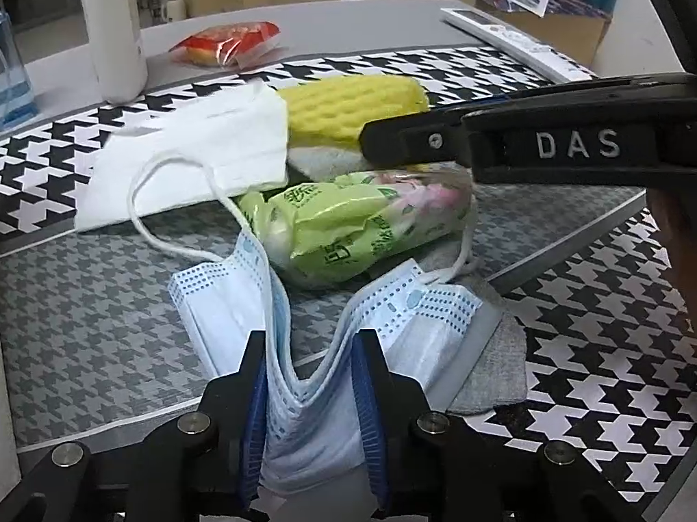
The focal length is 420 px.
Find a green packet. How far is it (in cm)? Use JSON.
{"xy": [321, 231], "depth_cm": 13.8}
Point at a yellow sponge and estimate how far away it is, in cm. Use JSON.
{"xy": [328, 111], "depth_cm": 17.4}
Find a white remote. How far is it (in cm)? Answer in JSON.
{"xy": [538, 55], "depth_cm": 34.2}
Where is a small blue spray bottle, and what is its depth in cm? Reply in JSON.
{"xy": [1, 74], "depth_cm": 23.0}
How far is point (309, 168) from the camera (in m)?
0.166
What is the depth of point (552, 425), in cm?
12.7
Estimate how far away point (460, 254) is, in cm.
15.6
